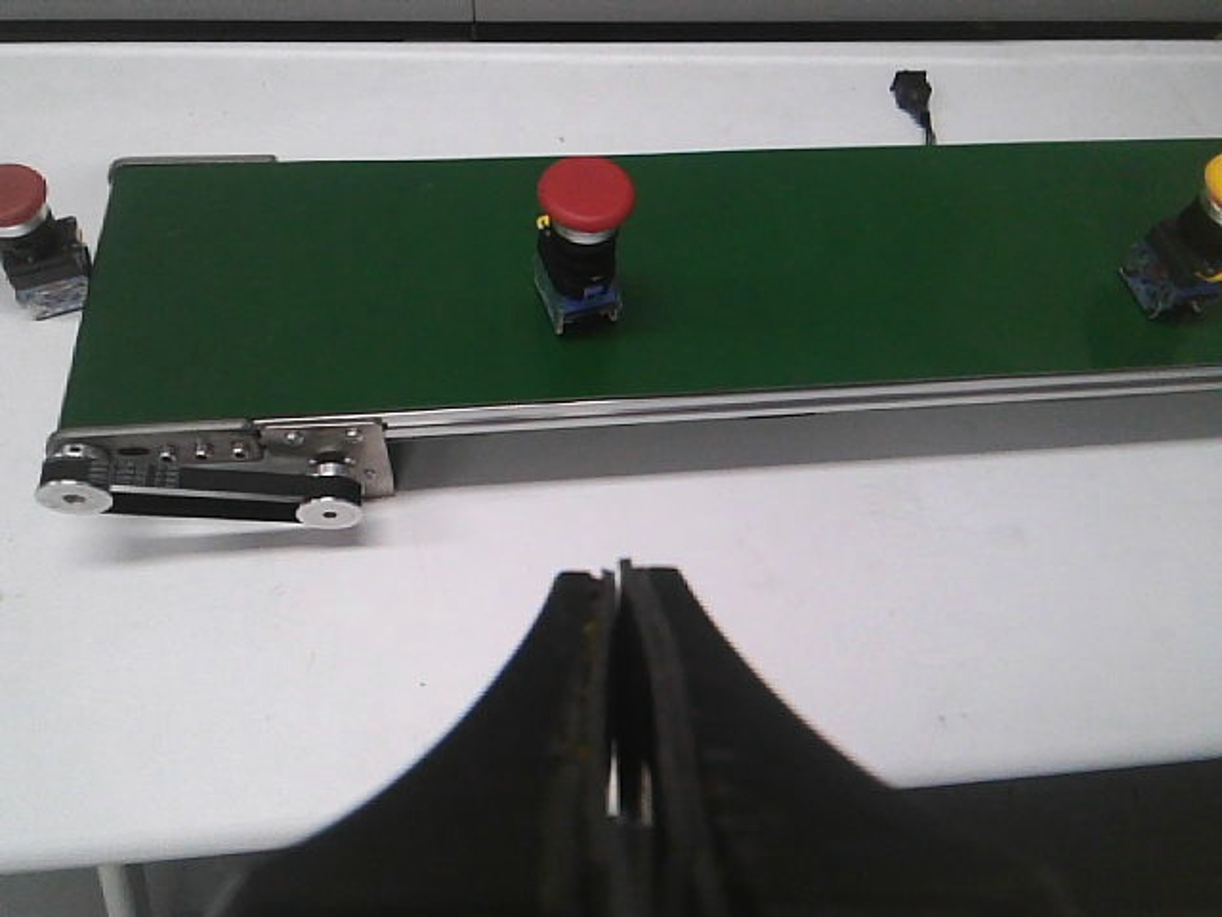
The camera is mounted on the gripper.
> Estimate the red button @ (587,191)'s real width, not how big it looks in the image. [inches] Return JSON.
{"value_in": 1.4}
